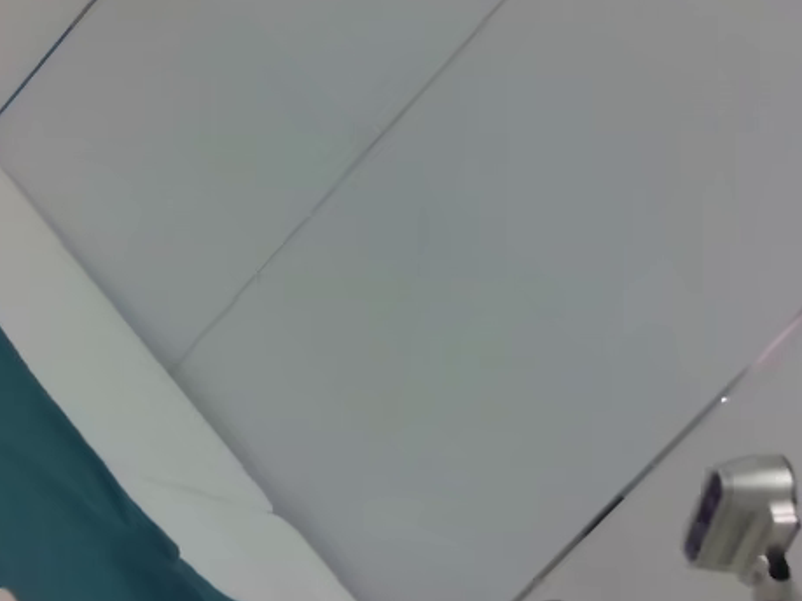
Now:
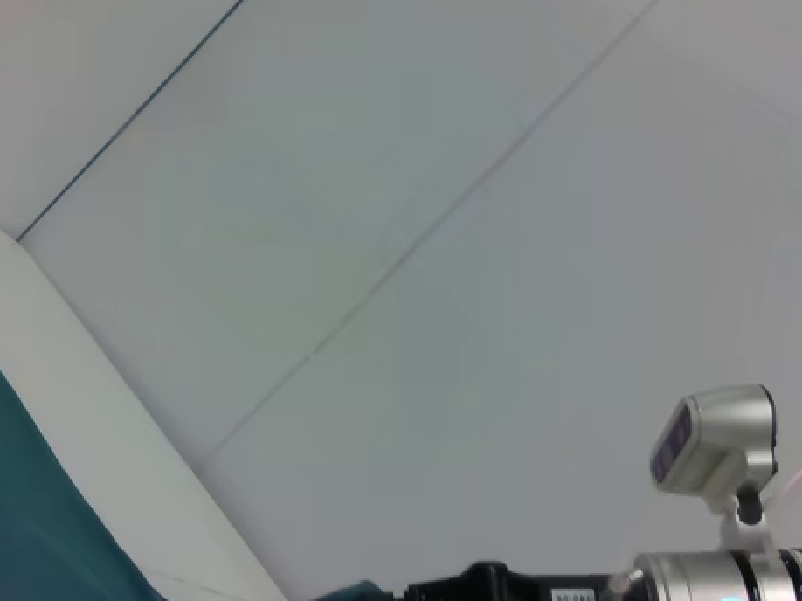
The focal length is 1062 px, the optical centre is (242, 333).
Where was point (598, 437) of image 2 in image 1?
[570, 322]
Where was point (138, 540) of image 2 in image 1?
[110, 440]
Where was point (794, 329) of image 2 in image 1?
[766, 206]
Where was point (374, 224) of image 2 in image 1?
[343, 112]
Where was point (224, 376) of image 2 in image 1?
[195, 274]
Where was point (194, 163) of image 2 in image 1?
[157, 54]
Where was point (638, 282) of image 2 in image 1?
[611, 163]
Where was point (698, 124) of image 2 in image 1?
out of view
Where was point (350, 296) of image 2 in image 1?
[320, 188]
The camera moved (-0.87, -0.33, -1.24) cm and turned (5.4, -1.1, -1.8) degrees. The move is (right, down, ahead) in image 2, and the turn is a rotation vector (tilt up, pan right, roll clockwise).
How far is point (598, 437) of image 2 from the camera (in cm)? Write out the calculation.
In image 1: (570, 322)
Lens distortion: small
Without the rotation = (570, 322) rotated by (-5.4, 1.1, 1.8) degrees = (592, 433)
Disparity in x = 592 - 598 = -6 px, too small to triangulate
Estimated depth: about 87.1 cm
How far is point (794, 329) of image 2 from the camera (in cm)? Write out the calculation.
In image 1: (766, 206)
Lens distortion: small
Without the rotation = (766, 206) rotated by (-5.4, 1.1, 1.8) degrees = (790, 323)
Disparity in y = 323 - 329 = -6 px, too small to triangulate
Estimated depth: about 83.1 cm
